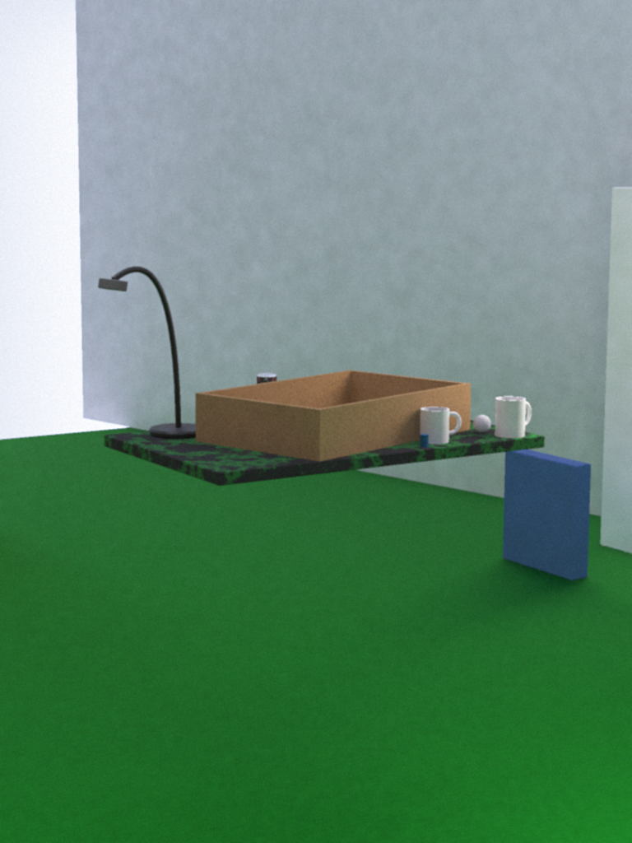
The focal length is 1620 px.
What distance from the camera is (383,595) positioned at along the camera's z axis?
5.472m

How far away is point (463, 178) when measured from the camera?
703.2 cm

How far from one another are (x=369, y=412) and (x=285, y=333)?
409.0cm

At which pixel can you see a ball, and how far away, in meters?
[481, 423], 4.123 meters

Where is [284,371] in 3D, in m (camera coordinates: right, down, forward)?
(-0.155, -0.244, 7.960)

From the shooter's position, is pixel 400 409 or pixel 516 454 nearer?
pixel 400 409

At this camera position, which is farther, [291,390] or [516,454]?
[516,454]

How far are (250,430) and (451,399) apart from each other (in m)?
0.560

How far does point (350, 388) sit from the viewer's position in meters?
4.420

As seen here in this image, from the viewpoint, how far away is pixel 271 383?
4.169 metres

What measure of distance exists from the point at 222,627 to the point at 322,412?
1.541 meters

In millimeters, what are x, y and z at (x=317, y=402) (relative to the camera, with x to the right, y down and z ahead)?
(3, -49, 4318)

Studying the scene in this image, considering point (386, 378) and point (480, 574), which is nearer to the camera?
point (386, 378)

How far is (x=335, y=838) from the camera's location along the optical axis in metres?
3.514

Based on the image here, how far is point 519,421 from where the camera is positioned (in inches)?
160.19

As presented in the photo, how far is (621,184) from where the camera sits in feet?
21.217

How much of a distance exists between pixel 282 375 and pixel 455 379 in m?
1.106

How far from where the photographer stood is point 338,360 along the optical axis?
7.689 m
